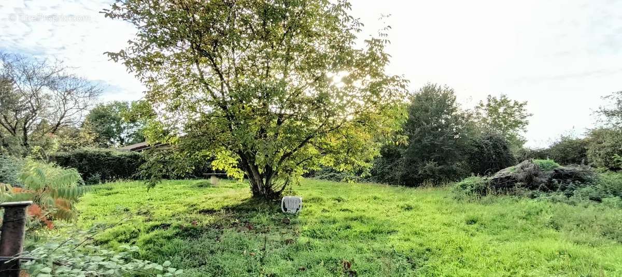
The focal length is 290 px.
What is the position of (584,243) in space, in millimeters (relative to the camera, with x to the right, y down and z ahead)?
(4554, 1749, 4766)

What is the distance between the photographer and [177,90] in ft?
23.7

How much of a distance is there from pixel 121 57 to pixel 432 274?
739 cm

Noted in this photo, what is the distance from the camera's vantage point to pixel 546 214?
643cm

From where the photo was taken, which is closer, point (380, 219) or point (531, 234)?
point (531, 234)

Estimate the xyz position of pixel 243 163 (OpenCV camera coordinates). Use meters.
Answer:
(-2.00, 0.75, 8.48)

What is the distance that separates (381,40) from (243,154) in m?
4.73

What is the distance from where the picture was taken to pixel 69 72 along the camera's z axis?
1841 centimetres

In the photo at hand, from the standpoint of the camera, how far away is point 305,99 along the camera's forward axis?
6.97 metres

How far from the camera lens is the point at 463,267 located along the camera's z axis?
403 centimetres

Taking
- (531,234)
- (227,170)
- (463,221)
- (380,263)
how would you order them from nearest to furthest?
(380,263)
(531,234)
(463,221)
(227,170)

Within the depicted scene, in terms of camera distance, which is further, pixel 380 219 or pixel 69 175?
pixel 380 219

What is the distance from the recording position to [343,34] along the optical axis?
7590 millimetres

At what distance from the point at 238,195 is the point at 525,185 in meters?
9.53

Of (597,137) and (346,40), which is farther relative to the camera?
(597,137)

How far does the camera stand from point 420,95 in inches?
643

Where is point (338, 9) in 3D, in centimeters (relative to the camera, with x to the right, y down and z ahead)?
(70, -328, 727)

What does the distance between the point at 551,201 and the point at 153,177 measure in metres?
10.4

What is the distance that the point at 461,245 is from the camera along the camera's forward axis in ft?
15.8

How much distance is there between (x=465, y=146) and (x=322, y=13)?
39.6ft

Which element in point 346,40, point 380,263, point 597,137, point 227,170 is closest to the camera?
point 380,263

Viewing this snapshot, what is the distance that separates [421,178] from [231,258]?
1332cm

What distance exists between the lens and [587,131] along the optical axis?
686 inches
